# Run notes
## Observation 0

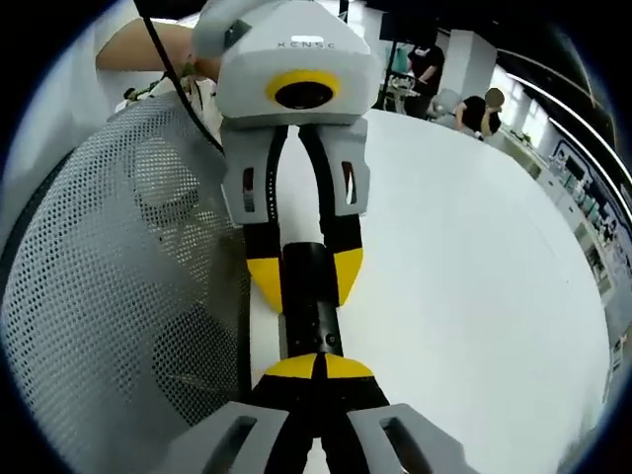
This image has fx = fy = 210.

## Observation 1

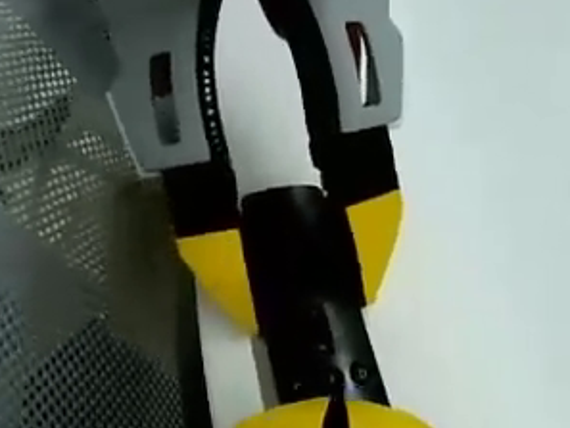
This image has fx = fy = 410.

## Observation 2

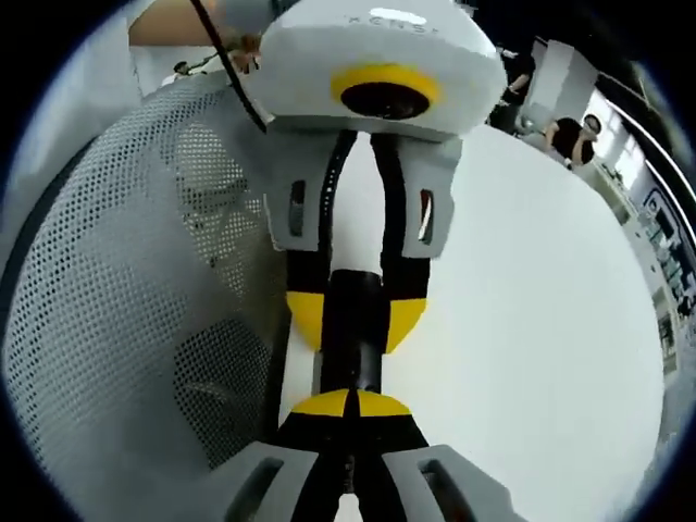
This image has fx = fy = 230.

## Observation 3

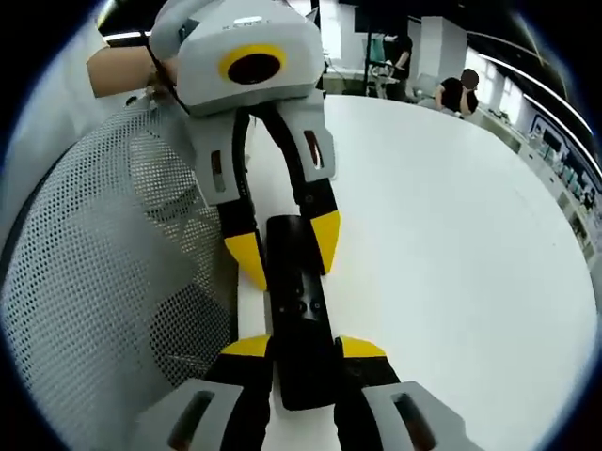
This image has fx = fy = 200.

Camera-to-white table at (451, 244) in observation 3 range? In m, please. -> Around 0.170 meters.
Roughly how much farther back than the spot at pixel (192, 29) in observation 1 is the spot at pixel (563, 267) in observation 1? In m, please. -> My estimate is 0.060 meters.
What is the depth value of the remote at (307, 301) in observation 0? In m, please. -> Its depth is about 0.152 meters.
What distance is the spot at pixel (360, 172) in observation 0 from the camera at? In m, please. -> Roughly 0.122 meters.
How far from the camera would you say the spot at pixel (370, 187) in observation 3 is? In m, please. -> Close to 0.223 meters.
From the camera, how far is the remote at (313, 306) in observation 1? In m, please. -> 0.149 meters, roughly.
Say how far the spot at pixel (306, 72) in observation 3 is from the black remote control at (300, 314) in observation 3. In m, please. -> Somewhere around 0.139 meters.
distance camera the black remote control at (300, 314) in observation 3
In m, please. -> Roughly 0.116 meters from the viewpoint.
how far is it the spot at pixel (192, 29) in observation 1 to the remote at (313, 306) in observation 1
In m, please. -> Somewhere around 0.104 meters.
